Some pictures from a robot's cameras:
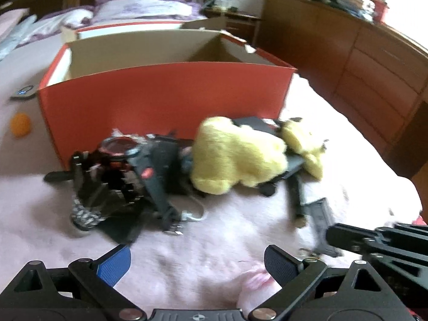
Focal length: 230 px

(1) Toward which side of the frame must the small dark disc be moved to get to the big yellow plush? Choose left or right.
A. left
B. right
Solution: B
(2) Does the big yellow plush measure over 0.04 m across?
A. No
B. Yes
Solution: B
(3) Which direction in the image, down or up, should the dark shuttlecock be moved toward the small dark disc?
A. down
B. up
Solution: B
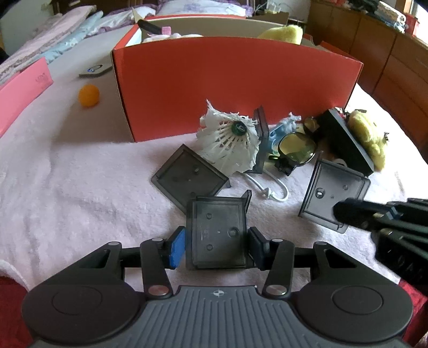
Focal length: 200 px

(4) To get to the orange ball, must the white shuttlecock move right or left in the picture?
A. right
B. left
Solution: B
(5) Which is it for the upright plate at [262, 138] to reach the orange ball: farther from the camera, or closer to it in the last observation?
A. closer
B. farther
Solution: B
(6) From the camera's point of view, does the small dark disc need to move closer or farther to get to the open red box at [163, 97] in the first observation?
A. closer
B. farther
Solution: A
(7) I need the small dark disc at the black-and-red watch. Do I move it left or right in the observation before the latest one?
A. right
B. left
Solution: A
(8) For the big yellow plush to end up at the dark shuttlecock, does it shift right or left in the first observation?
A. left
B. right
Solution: A
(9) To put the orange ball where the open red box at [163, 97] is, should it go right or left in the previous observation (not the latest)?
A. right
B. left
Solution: A
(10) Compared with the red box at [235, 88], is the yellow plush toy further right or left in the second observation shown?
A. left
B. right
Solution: B
